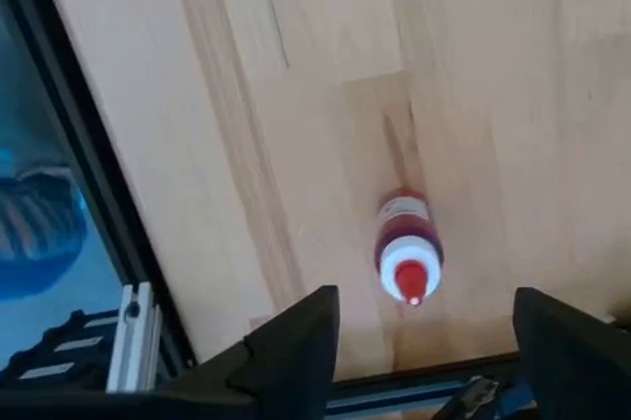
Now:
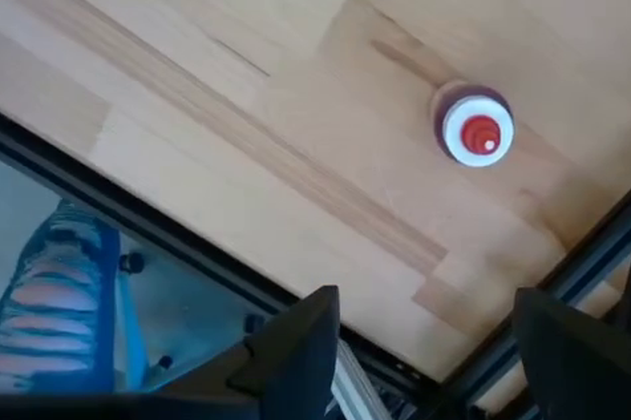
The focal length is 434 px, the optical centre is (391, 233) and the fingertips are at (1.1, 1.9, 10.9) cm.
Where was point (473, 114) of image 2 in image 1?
[418, 260]
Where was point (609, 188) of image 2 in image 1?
[453, 349]
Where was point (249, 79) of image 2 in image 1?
[269, 54]
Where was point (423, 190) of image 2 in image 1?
[330, 251]
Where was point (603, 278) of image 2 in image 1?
[402, 409]
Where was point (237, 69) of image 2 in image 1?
[267, 38]
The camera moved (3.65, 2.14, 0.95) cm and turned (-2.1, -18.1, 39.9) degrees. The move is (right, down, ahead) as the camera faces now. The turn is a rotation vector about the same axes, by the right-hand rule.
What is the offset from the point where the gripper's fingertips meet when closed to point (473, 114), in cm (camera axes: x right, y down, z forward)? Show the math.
Match in image 1: (418, 260)
Lens distortion: small
Without the rotation = (418, 260) rotated by (2.1, 18.1, -39.9) degrees = (558, 173)
Shift in x = 558 - 473 = 85 px
Pixels from centre = 558 - 391 = 167 px
Depth = (focal length * move right - pixels from centre * move ahead) / shift = (434 * 3.65 - 167 * 0.95) / 85 = (1584.1 - 158.65) / 85 = 1425.45 / 85 = 16.8 cm
Right of the camera = (x - centre x) * depth / focal length = (473 - 391) * 16.8 / 434 = 3.2 cm
Down from the camera = (y - centre y) * depth / focal length = (114 - 233) * 16.8 / 434 = -4.6 cm
Offset = (right, down, depth) - fingertips = (3.2, -4.6, 16.8) - (1.1, 1.9, 10.9) = (2.1, -6.5, 5.9) cm
If I closed now, would that point be between the fingertips? no
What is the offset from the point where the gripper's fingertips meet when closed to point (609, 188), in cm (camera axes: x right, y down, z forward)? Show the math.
Match in image 1: (453, 349)
Lens distortion: small
Without the rotation = (453, 349) rotated by (2.1, 18.1, -39.9) degrees = (658, 222)
Shift in x = 658 - 609 = 49 px
Pixels from centre = 658 - 391 = 267 px
Depth = (focal length * move right - pixels from centre * move ahead) / shift = (434 * 3.65 - 267 * 0.95) / 49 = (1584.1 - 253.65) / 49 = 1330.45 / 49 = 27.2 cm
Right of the camera = (x - centre x) * depth / focal length = (609 - 391) * 27.2 / 434 = 13.7 cm
Down from the camera = (y - centre y) * depth / focal length = (188 - 233) * 27.2 / 434 = -2.8 cm
Offset = (right, down, depth) - fingertips = (13.7, -2.8, 27.2) - (1.1, 1.9, 10.9) = (12.6, -4.7, 16.3) cm
If I closed now, would that point be between the fingertips? no
